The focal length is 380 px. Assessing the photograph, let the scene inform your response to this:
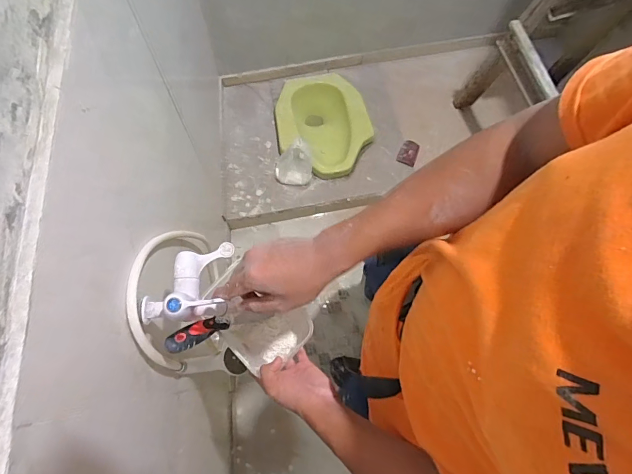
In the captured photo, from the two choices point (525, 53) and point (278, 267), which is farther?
point (525, 53)

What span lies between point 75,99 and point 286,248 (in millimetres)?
1099

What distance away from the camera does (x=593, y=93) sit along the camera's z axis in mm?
318

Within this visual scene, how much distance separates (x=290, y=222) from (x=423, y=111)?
70.1cm

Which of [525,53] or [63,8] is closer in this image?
[63,8]

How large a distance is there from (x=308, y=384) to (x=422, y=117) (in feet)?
4.348

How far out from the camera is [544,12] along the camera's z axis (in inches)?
45.24

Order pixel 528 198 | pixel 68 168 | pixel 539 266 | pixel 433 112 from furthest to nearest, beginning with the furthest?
pixel 433 112 → pixel 68 168 → pixel 528 198 → pixel 539 266

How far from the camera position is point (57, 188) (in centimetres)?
115.2

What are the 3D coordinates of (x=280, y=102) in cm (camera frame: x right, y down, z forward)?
(-14.6, -52.4, 149.4)

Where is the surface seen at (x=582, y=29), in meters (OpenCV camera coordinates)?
(0.862, -0.679, 1.371)

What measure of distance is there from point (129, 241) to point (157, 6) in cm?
78.3

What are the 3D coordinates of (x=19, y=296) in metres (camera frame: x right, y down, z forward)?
(-0.252, 0.050, 0.298)

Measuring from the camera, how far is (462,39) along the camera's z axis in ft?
5.465

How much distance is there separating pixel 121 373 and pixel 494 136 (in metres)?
1.263

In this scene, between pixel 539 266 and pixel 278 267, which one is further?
pixel 278 267

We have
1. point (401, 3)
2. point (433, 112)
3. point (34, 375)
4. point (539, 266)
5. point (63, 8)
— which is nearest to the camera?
point (539, 266)

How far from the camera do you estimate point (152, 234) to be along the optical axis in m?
1.328

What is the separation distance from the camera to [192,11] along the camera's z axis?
1254mm

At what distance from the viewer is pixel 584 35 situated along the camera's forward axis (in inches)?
54.94

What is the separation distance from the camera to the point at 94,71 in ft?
3.713

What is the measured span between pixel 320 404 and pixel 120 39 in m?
1.202

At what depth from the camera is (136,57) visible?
46.72 inches
